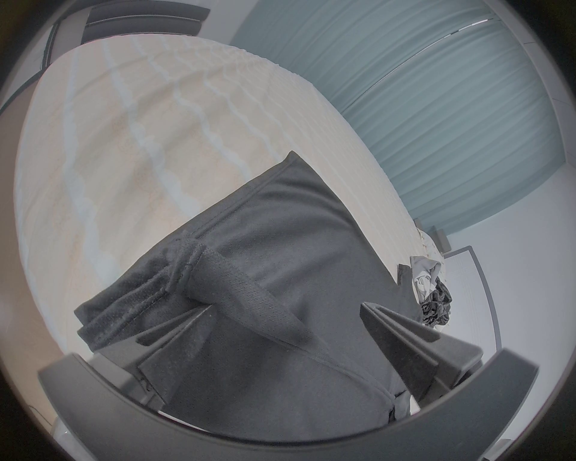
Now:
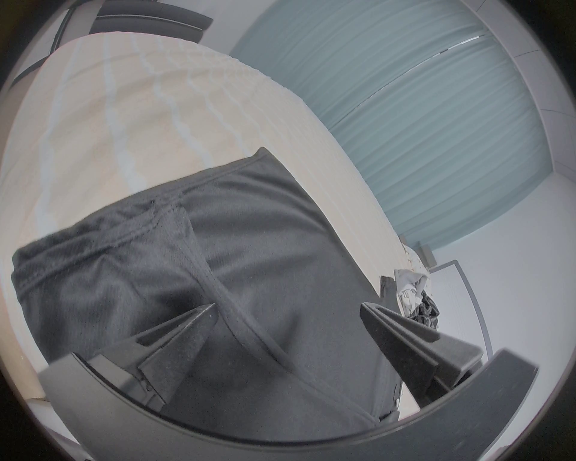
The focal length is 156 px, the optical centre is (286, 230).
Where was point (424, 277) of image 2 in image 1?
[438, 264]
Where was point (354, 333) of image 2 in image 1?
hidden
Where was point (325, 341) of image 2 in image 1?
[353, 326]
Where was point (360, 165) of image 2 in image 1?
[374, 148]
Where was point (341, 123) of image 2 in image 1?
[352, 107]
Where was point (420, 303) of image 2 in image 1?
[434, 290]
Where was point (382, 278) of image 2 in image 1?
[400, 266]
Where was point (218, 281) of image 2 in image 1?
[275, 286]
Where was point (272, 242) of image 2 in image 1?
[310, 244]
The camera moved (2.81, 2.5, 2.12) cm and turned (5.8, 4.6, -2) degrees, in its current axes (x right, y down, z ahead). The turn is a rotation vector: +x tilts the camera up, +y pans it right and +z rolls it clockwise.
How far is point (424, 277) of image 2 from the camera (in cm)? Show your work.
In image 1: (438, 264)
Lens distortion: too large to triangulate
Depth ≈ 48.6 cm
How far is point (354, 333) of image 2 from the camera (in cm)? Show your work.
In image 1: hidden, so can't triangulate
Depth ≈ 19.8 cm
